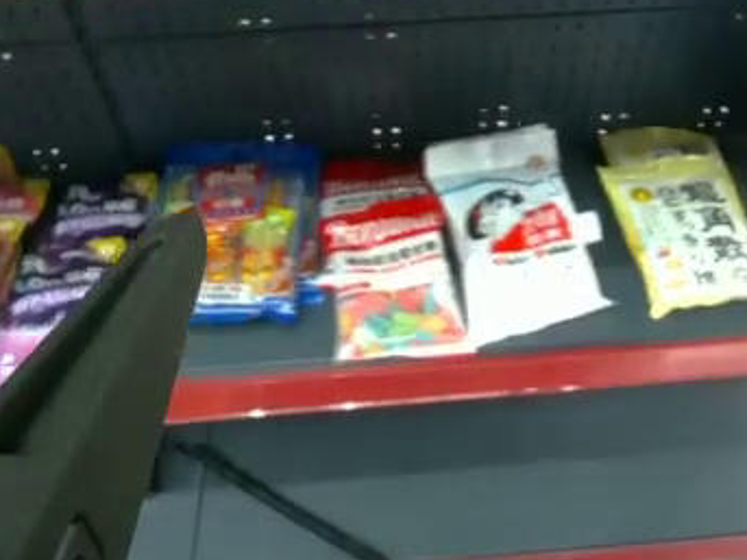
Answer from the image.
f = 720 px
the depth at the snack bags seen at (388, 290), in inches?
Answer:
26.2 in
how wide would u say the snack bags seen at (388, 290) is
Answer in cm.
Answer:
12.0 cm
